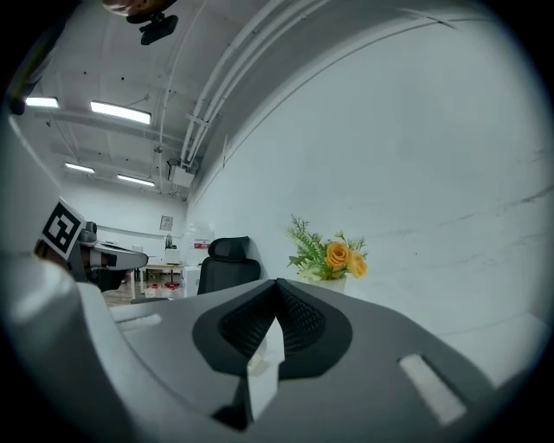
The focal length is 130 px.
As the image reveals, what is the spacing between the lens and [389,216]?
0.320 meters

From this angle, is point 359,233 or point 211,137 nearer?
point 359,233

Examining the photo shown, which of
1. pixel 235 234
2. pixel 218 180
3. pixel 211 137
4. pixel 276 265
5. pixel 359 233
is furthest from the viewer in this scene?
pixel 211 137

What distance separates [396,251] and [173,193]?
574.3cm

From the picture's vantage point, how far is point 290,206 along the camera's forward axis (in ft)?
2.041

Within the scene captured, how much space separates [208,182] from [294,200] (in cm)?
203.6

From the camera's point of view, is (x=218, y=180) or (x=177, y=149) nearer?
(x=218, y=180)

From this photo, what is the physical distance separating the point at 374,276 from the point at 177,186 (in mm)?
5230

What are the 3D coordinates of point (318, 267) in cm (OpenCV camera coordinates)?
(7.3, 9.0, 21.7)

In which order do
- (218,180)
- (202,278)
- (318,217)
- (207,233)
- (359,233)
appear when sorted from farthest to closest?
(218,180), (207,233), (202,278), (318,217), (359,233)

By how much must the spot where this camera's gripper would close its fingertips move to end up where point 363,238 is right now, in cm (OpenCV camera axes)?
(28.1, 1.5, 26.3)

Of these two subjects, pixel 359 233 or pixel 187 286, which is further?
pixel 187 286

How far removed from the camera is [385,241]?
318 mm

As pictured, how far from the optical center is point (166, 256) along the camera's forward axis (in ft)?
5.880

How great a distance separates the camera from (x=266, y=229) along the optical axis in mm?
729

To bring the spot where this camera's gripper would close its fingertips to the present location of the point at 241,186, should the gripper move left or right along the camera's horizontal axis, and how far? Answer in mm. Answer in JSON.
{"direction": "left", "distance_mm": 294}

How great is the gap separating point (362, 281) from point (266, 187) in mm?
680

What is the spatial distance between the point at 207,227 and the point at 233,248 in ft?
2.531

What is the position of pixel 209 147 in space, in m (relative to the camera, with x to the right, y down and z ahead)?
(-1.502, -1.559, 2.543)

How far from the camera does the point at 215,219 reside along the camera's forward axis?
145.6 cm

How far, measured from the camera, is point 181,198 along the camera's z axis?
4527 millimetres

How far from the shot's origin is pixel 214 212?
152.7 centimetres

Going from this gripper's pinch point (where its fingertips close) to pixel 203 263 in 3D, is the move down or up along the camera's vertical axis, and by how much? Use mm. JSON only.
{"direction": "down", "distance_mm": 293}

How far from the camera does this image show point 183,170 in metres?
2.590

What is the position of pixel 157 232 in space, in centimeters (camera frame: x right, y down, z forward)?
(-423.0, 54.4, 369.0)

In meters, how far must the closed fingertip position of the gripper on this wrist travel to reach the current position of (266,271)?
0.620

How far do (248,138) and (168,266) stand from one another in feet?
7.128
